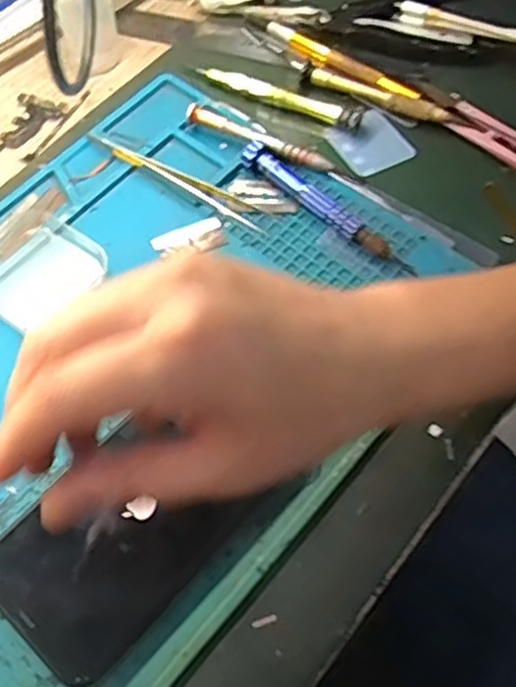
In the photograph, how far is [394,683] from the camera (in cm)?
50.2

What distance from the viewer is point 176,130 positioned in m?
0.43

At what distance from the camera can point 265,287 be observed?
228mm

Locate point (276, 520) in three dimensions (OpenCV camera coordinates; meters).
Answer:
(0.007, 0.081, 0.322)

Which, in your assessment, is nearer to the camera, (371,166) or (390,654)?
(371,166)

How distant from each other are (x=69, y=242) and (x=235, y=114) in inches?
5.46

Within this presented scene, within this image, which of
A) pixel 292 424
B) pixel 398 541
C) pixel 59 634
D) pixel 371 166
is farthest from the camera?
pixel 371 166

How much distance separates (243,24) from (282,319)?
33.9 centimetres

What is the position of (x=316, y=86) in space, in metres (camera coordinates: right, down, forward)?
(0.036, -0.164, 0.452)

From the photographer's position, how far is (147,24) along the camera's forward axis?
482mm

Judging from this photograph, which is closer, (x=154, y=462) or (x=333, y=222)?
(x=154, y=462)

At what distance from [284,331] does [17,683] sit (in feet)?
0.64

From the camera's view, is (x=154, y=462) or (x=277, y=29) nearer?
(x=154, y=462)

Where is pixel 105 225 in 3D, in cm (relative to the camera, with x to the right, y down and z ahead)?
(-9.0, -6.9, 39.9)

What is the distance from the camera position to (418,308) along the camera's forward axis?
0.818ft

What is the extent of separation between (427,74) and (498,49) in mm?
45

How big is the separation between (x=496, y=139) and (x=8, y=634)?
37.7cm

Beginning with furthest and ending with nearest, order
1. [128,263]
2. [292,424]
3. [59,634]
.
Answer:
[128,263]
[59,634]
[292,424]

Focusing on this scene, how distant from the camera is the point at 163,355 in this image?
0.20 meters

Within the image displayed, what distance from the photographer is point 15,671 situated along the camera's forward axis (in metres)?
0.29

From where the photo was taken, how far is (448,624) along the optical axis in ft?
1.71

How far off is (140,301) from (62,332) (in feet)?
0.09

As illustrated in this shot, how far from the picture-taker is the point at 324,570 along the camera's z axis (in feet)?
1.04
